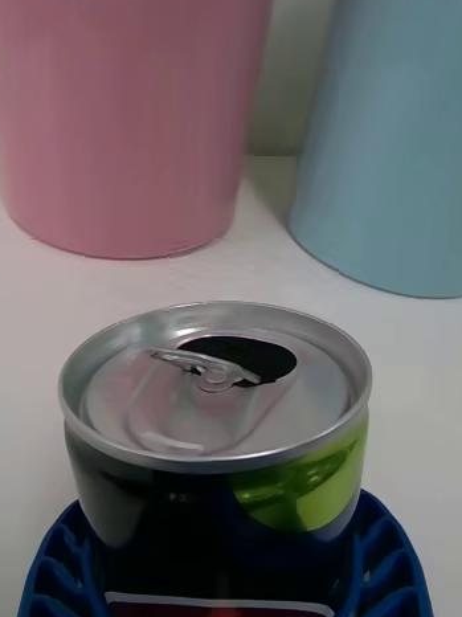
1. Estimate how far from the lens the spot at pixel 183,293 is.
roughly 295 millimetres
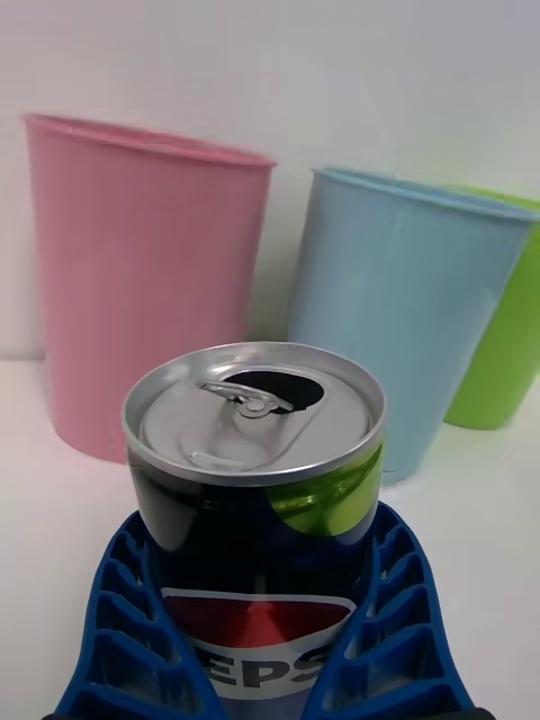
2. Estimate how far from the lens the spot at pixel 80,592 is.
roughly 252 millimetres
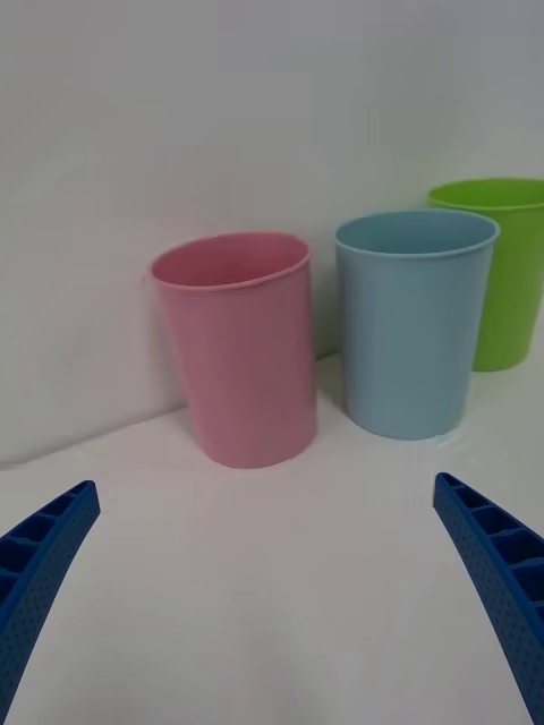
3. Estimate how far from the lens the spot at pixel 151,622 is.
roughly 372 millimetres
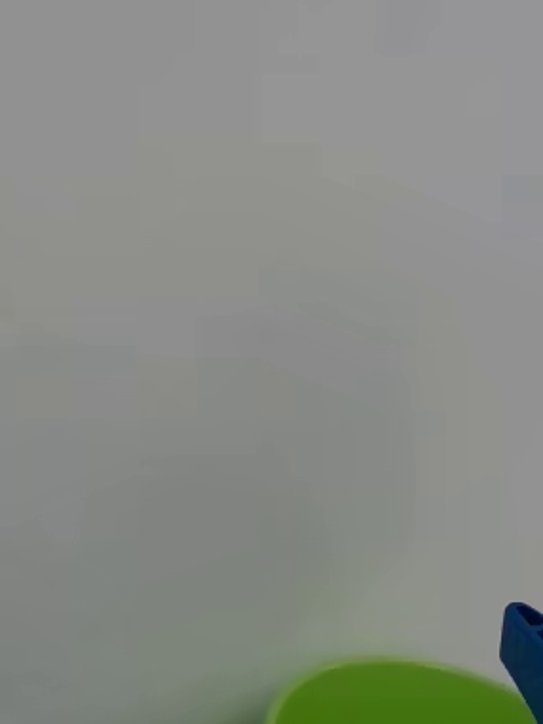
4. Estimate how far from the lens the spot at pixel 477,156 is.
roughly 344 millimetres
